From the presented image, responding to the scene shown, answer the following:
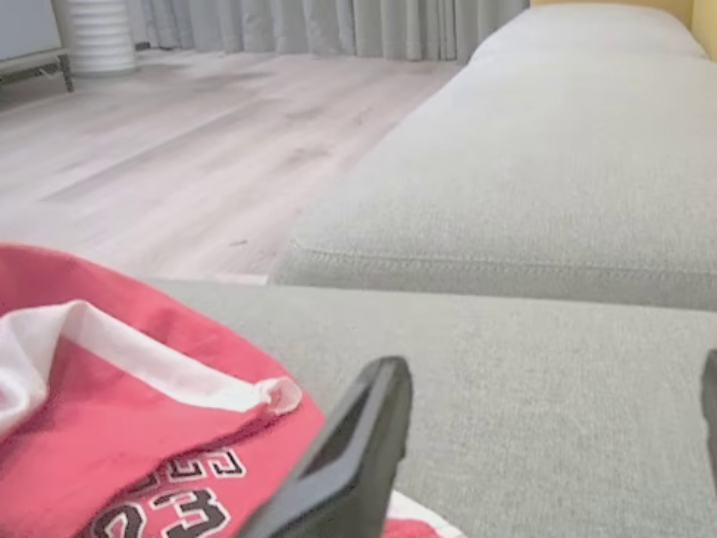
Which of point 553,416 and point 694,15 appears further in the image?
point 694,15

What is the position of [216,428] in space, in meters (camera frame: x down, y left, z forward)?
(0.054, 0.046, 0.260)

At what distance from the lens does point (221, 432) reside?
0.842ft

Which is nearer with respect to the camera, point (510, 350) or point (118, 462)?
point (118, 462)

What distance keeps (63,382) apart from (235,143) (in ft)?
6.852

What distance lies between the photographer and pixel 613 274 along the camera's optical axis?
0.544 m

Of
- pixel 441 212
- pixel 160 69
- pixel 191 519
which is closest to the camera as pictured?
pixel 191 519

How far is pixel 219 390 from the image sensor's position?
0.298 m

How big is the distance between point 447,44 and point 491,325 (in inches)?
139.87

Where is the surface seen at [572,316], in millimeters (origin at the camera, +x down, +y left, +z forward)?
(26, -118, 394)

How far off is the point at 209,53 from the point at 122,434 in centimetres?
408.4

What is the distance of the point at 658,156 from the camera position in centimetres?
70.1

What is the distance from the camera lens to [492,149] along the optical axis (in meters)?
0.750

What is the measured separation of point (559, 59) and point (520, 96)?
357mm

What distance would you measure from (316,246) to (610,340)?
322 millimetres

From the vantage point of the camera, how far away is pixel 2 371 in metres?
0.281

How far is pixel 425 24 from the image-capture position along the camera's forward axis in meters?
3.724

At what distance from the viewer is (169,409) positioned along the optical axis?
28.5 centimetres

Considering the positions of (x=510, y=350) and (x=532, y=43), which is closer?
(x=510, y=350)

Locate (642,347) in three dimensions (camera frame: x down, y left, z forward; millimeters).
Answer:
(40, -143, 348)

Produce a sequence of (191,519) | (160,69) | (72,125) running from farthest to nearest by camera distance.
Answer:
(160,69)
(72,125)
(191,519)

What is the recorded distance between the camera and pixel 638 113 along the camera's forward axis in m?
0.863

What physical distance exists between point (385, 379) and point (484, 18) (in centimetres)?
376.5
